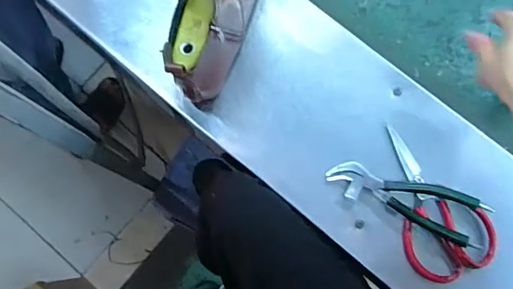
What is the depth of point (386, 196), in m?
0.54
